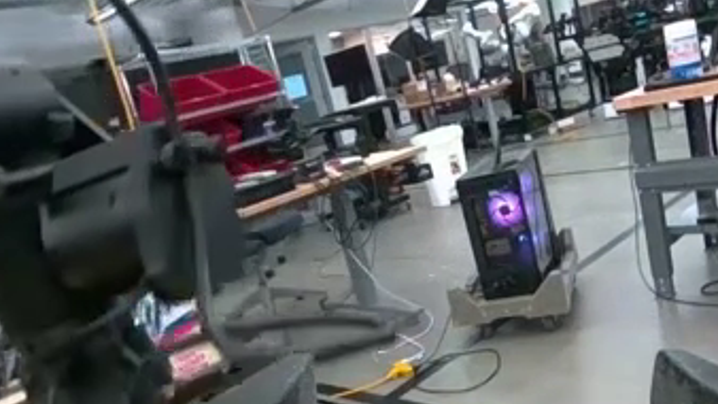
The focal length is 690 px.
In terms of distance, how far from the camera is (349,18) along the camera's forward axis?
5.038 m

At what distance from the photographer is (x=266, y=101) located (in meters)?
5.016

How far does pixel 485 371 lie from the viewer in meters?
2.341

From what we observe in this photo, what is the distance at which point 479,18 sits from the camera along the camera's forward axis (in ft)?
15.882

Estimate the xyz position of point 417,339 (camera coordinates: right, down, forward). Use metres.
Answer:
(0.243, 0.561, 2.787)

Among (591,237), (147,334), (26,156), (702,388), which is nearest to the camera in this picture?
(702,388)

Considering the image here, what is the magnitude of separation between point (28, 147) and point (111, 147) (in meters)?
0.051

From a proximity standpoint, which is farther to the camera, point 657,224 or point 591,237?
point 591,237

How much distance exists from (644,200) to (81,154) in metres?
2.469

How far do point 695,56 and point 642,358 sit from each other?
0.936 meters

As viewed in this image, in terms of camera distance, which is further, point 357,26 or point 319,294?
point 357,26

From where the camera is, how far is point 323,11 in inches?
197.40

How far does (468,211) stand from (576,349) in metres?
0.626

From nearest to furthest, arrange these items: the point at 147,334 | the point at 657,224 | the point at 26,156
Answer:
the point at 26,156
the point at 147,334
the point at 657,224

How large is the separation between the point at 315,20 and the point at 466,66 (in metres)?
1.117

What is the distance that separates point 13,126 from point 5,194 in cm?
3.5

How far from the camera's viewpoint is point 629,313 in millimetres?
2469

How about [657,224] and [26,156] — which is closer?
[26,156]

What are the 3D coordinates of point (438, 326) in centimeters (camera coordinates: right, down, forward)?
(33.7, 52.1, 284.7)

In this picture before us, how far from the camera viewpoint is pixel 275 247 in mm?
4394

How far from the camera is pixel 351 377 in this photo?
2604mm

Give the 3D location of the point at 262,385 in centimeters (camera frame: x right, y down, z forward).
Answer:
(-1.2, 2.4, 9.0)

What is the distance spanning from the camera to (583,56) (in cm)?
470.1
